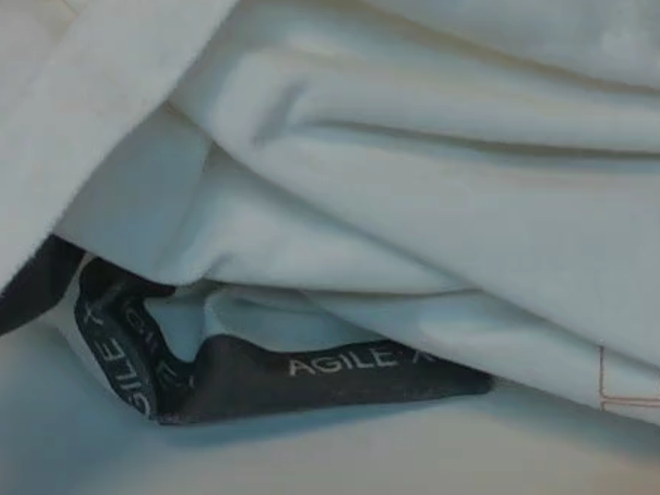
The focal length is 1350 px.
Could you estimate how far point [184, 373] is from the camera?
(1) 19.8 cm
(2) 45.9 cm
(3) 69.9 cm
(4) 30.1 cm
4
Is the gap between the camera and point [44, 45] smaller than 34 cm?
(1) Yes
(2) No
1
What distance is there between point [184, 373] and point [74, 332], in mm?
27 mm.
